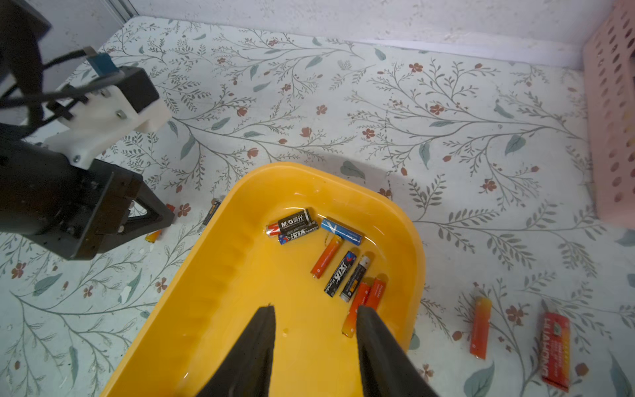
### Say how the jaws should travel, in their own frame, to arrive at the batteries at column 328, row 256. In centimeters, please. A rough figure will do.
In gripper coordinates, the offset from the fingertips to the batteries at column 328, row 256 is 1 cm to the right, 6 cm down and 11 cm forward.

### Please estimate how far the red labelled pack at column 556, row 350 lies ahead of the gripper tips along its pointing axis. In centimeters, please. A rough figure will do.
Close to 4 cm.

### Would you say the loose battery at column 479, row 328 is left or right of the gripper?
The loose battery at column 479, row 328? right.

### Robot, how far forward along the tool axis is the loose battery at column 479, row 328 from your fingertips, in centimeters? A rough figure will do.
6 cm or so.

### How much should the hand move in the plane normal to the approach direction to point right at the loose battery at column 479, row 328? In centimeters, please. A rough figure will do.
The alignment correction needed for the loose battery at column 479, row 328 in gripper coordinates is 13 cm to the right and 8 cm down.

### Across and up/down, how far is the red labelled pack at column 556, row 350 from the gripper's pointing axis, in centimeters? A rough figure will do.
Move the gripper 18 cm to the right and 8 cm down.

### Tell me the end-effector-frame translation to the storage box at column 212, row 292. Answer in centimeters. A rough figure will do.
Using the gripper's own axes, the move from the fingertips to the storage box at column 212, row 292 is 10 cm to the left, 8 cm down and 8 cm forward.

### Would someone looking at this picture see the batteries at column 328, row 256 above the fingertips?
Yes.

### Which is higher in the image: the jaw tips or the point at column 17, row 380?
The jaw tips are higher in the image.

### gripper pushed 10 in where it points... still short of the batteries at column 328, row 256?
No.

